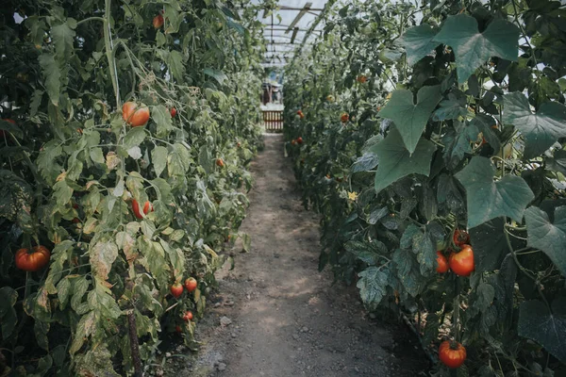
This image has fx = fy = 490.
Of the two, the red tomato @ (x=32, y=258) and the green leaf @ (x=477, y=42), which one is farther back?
Farther: the red tomato
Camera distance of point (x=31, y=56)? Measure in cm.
It's 144.4 cm away.
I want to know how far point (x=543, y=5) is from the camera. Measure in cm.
That's 96.0 cm.
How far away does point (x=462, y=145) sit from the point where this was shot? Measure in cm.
95.7 cm.
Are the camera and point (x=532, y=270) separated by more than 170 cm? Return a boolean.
False
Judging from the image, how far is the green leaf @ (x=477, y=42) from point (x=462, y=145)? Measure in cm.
Somewhere around 19.3 cm.
